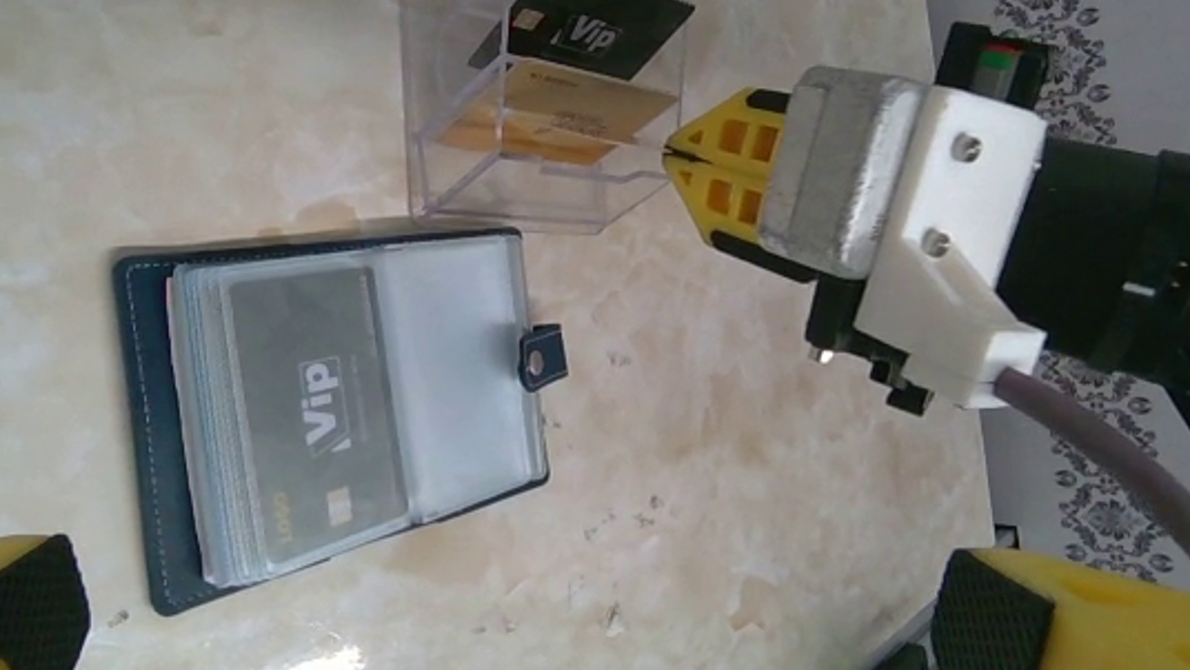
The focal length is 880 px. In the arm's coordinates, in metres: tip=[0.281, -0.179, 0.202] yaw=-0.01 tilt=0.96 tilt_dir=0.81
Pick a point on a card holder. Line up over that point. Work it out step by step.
Card holder: pixel (340, 407)
Where the gripper would land: (5, 487)
Offset right in the image: about 0.093 m
Offset up in the image: about 0.023 m
Image right, in the arm's axes = (cos(yaw), sin(yaw)) = (cos(-0.01), sin(-0.01)) = (1.000, -0.010)
Image up, in the arm's axes = (-sin(yaw), cos(yaw)) = (0.010, 1.000)
Move = offset right * image right + offset up * image up = 0.093 * (1.000, -0.010) + 0.023 * (0.010, 1.000) = (0.093, 0.022) m
Target = tip + move = (0.281, -0.179) + (0.093, 0.022) = (0.374, -0.157) m
Length of the move = sqrt(0.093^2 + 0.022^2) = 0.096 m
Lined up before moving (within 0.02 m)? 0.096 >= 0.02, so no
